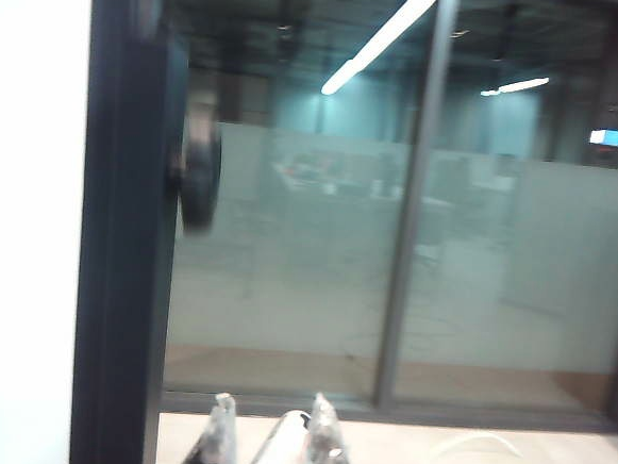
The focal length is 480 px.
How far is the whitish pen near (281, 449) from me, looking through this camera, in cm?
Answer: 8.6 cm.
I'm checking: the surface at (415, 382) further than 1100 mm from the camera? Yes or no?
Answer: Yes.
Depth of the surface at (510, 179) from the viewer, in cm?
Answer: 204.3 cm.
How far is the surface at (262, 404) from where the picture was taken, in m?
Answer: 1.971 m.
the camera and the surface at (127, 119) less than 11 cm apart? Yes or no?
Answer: No.
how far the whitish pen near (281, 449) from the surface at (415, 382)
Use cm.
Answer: 219.9 cm.
